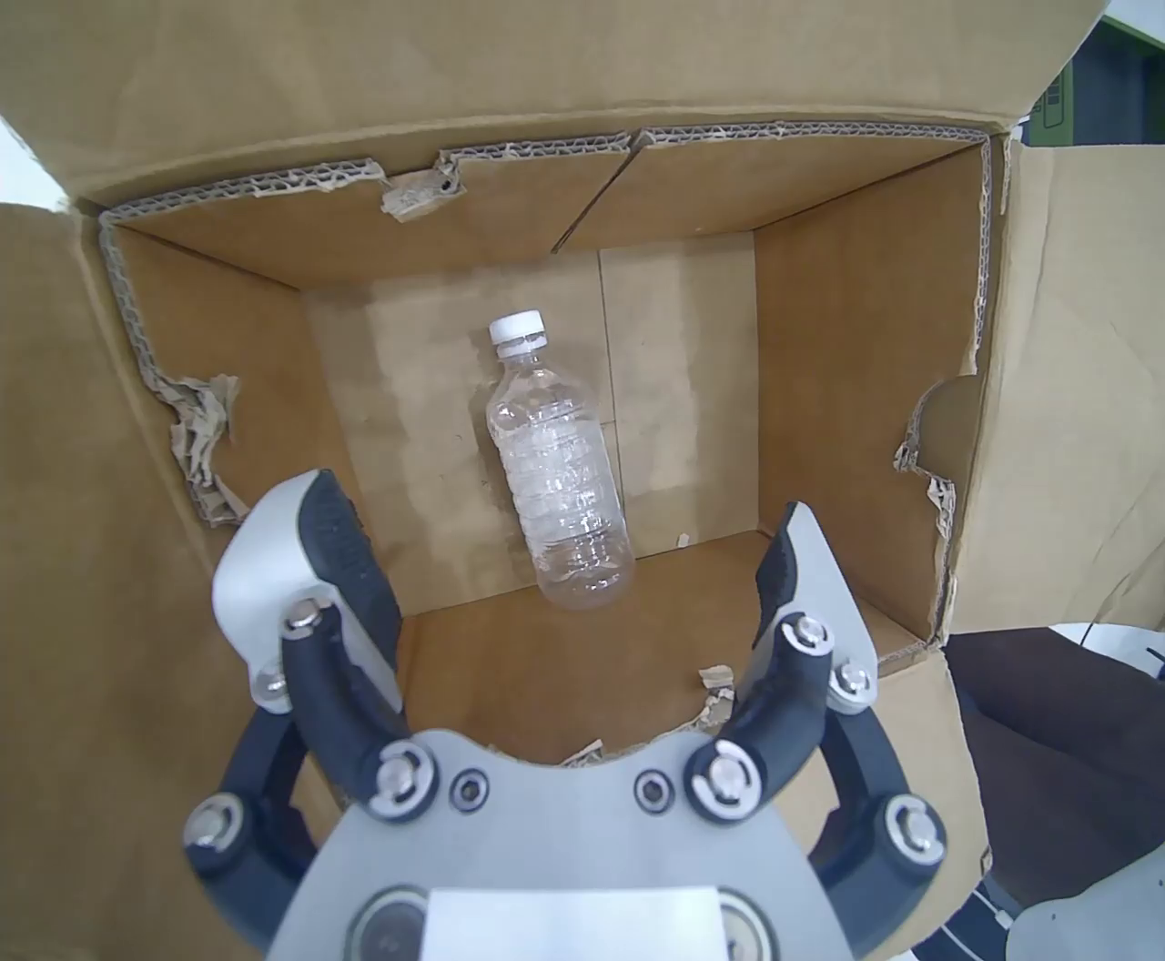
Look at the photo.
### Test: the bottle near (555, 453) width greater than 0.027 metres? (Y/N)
Y

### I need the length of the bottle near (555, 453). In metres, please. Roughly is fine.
0.18 metres

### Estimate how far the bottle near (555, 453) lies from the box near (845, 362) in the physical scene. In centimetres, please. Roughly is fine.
17 centimetres

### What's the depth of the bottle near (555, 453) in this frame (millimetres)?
256 millimetres

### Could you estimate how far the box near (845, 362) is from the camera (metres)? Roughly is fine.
0.24 metres

